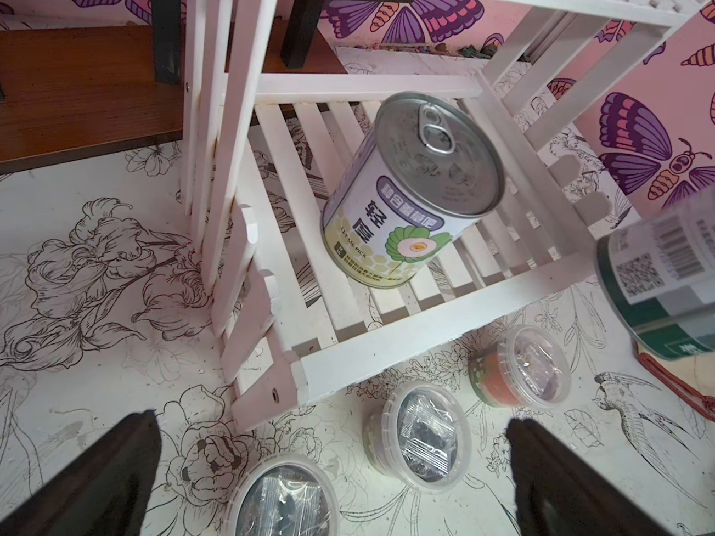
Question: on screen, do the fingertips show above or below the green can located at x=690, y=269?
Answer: below

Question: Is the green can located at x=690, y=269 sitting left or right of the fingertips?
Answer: right

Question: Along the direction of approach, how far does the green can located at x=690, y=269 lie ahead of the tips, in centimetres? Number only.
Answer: 8.6

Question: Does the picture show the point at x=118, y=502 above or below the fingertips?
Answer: below

